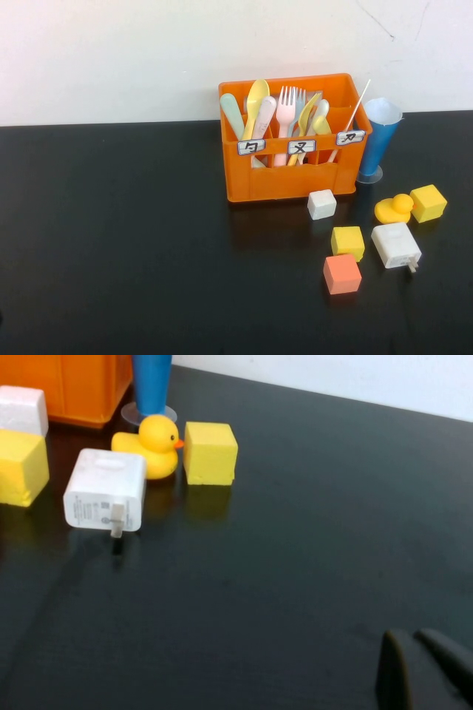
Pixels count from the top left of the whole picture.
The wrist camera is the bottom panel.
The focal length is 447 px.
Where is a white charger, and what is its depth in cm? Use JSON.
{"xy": [104, 499], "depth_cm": 29.7}
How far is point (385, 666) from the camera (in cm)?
11.3
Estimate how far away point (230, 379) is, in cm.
55.3
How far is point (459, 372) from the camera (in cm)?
56.5
